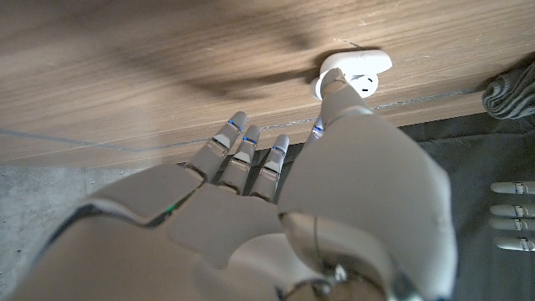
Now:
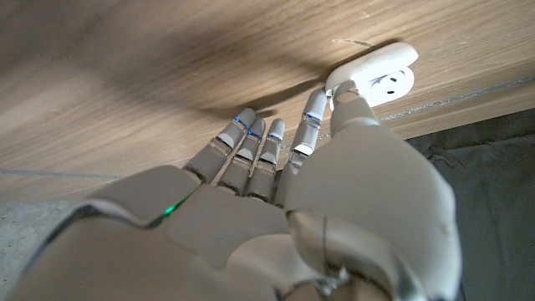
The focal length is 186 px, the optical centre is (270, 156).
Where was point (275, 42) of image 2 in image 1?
[288, 32]
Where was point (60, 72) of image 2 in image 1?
[76, 27]
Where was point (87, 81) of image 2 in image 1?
[100, 40]
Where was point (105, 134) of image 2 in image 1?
[96, 95]
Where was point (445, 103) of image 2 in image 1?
[406, 103]
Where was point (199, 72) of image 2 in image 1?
[214, 48]
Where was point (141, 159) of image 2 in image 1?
[124, 126]
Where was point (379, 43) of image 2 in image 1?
[367, 47]
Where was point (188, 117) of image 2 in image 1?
[188, 88]
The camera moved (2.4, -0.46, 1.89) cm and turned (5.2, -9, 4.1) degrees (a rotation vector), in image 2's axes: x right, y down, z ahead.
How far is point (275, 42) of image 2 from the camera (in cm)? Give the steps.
In image 1: (288, 32)
Lens distortion: small, but non-square pixels can throw off triangulation
Depth by eye ≈ 11.0 cm
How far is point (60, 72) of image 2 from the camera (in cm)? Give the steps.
In image 1: (76, 27)
Lens distortion: small, but non-square pixels can throw off triangulation
Depth by eye ≈ 10.2 cm
